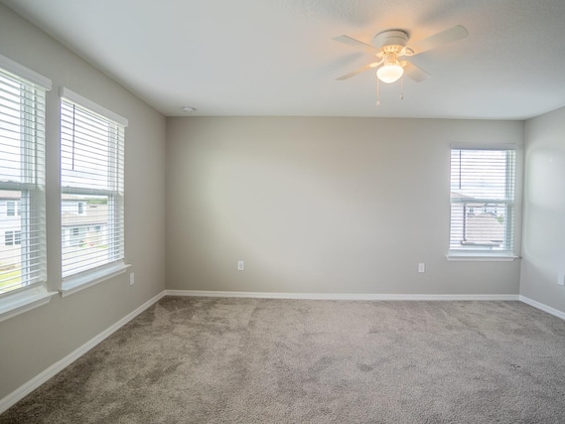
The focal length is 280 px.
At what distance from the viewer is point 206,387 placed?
1.99 m

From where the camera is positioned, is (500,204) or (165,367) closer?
(165,367)

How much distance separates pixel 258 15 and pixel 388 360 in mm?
2750

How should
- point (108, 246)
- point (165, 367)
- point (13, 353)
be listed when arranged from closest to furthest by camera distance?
point (13, 353) → point (165, 367) → point (108, 246)

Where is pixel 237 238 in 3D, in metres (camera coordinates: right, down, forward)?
(-0.62, 0.37, 3.91)

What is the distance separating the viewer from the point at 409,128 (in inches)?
151

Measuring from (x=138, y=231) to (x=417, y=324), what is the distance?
3.31 m

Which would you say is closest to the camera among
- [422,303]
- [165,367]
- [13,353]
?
[13,353]

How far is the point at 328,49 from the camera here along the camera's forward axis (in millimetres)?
2145

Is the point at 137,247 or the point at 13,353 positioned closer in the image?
the point at 13,353

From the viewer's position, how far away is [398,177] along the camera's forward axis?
3.84 m

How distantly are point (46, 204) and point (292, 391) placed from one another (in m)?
2.20

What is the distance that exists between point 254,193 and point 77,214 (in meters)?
2.01

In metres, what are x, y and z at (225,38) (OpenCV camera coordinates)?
(-0.41, -1.25, 2.03)

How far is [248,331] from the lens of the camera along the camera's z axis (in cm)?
289

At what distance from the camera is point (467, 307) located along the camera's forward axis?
3.58 metres

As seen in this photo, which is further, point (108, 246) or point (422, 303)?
point (422, 303)

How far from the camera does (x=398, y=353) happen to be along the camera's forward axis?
2.47 meters

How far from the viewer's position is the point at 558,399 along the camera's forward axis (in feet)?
6.23

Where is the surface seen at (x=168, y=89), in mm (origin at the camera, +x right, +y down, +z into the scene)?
(-1203, -1286, 2998)

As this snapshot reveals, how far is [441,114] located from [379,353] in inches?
119

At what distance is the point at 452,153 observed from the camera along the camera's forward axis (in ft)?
12.6

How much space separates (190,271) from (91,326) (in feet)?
4.90
